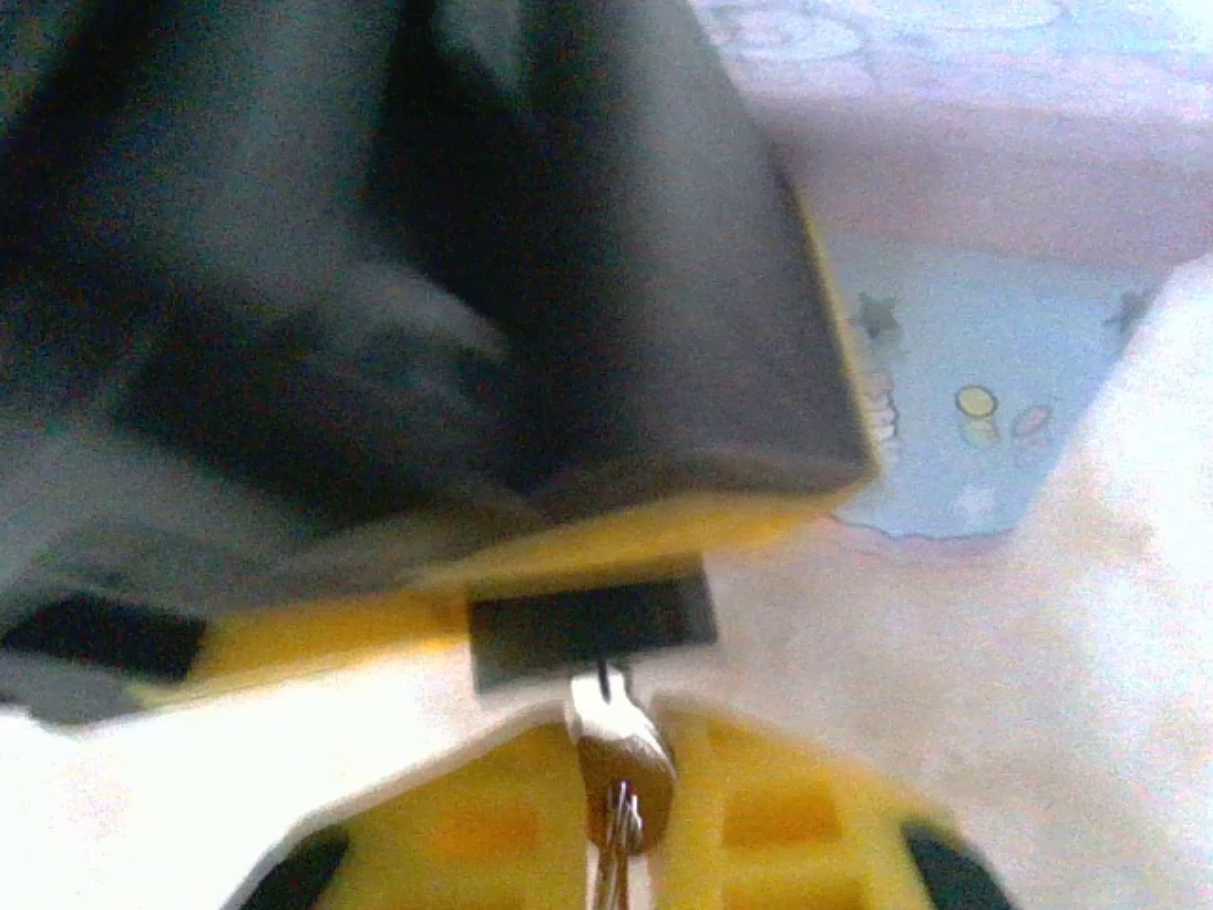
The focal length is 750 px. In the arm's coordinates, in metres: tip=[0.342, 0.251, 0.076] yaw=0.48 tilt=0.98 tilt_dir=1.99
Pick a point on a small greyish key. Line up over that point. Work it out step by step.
Small greyish key: at (618, 749)
Where the gripper would land: (578, 801)
Gap right in the image ≈ 0.000 m
Gap up in the image ≈ -0.003 m
Image right, in the arm's axes = (cos(yaw), sin(yaw)) = (cos(0.48), sin(0.48)) = (0.887, 0.462)
Image up, in the arm's axes = (-sin(yaw), cos(yaw)) = (-0.462, 0.887)
Move = gap right · image right + gap up · image up = 0.000 · (0.887, 0.462) + (-0.003) · (-0.462, 0.887) = (0.001, -0.003) m
Target = tip + move = (0.342, 0.251) + (0.001, -0.003) = (0.343, 0.248) m
Length of the move = √(0.001² + (-0.003)²) = 0.003 m
Lined up before the move (within 0.02 m)? 0.003 < 0.02, so yes
